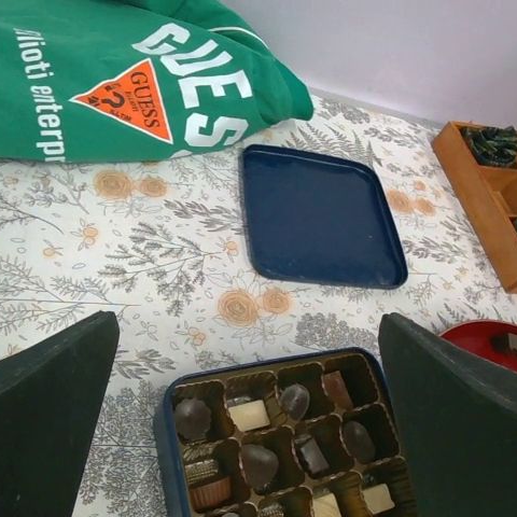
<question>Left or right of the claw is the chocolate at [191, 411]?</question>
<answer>Left.</answer>
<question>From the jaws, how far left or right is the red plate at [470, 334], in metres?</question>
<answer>0.237 m to the right.</answer>
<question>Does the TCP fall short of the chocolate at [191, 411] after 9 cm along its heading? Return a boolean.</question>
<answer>False</answer>
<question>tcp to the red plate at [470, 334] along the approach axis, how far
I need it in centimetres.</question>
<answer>18.4 cm.</answer>
